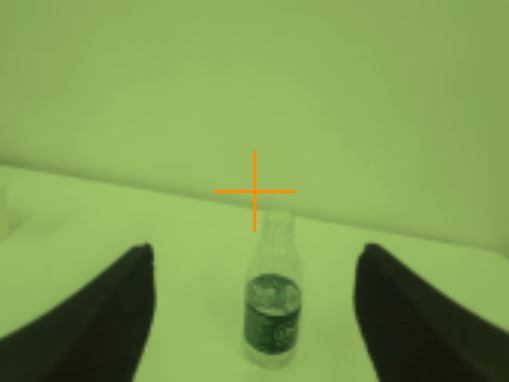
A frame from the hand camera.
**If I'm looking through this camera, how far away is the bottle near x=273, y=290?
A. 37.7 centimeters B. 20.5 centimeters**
A. 37.7 centimeters

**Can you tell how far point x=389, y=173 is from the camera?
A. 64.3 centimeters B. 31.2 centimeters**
A. 64.3 centimeters

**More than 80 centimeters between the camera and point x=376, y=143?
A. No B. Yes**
A. No

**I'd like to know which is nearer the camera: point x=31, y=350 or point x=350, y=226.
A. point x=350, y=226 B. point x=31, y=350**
B. point x=31, y=350

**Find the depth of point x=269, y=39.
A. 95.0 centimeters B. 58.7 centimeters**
B. 58.7 centimeters

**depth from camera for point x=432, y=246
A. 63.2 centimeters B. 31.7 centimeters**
A. 63.2 centimeters

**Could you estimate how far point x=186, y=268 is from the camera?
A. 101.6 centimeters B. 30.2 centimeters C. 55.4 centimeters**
C. 55.4 centimeters

